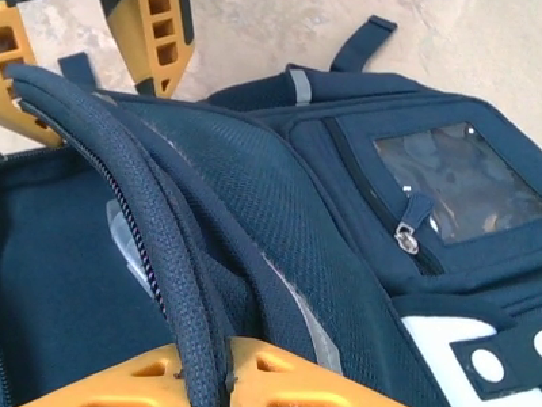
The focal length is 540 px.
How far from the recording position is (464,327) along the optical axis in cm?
26.2

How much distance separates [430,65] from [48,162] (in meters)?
0.360

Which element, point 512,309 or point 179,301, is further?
point 512,309

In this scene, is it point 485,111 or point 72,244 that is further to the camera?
point 485,111

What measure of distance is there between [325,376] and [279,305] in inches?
1.57

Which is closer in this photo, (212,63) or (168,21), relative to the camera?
(168,21)

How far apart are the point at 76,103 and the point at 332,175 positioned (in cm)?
23.0

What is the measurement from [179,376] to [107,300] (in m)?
0.152

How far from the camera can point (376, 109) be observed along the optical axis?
0.356 metres

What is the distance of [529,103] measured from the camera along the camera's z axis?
46.8 centimetres

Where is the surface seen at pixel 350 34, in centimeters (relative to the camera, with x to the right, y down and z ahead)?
(7.2, -15.6, 49.4)

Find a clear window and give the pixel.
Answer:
(451, 171)

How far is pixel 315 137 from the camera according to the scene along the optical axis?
326 mm

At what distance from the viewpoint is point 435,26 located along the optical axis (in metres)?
0.512

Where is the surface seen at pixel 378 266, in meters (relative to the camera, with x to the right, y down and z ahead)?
(0.053, 0.031, 0.279)

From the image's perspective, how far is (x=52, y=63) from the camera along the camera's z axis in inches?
17.15

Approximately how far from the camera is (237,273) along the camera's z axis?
11.8cm

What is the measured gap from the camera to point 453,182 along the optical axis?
0.333 metres
